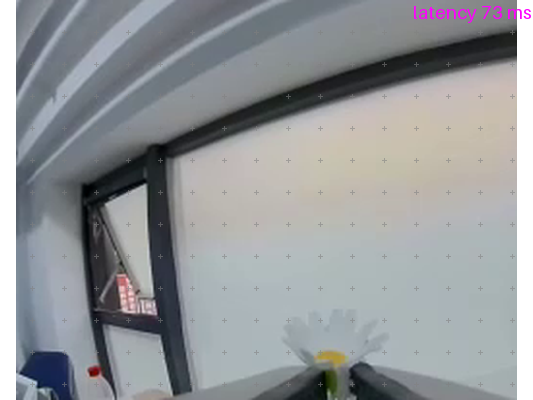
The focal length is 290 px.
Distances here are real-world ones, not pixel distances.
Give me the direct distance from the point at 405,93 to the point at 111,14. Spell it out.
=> ninety-six centimetres
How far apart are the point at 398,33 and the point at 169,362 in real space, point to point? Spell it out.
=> one hundred sixty-two centimetres
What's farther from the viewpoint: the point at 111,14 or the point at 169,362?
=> the point at 169,362
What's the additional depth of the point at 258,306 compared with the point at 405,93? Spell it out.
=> twenty-eight centimetres
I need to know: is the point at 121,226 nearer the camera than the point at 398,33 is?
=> nope
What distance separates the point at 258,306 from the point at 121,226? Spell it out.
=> one hundred fourteen centimetres
